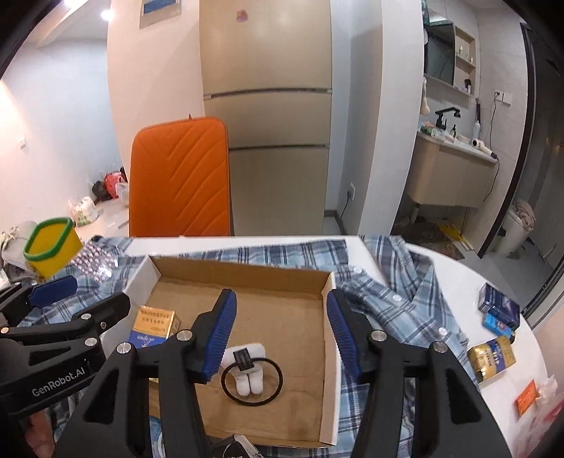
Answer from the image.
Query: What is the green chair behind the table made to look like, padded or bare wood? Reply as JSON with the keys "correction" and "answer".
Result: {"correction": "The chair is orange, not green.", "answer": "padded"}
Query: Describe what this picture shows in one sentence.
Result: A black robotic gripper reaches over a shallow open tray on a table covered with blue plaid cloth, with an orange chair and a tall cabinet or fridge behind it and a sink area off to the right.
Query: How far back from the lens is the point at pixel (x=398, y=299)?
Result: 23.6 cm
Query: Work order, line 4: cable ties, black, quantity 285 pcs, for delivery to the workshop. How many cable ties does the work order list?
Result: 285 pcs
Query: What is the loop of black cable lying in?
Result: The shallow open tray
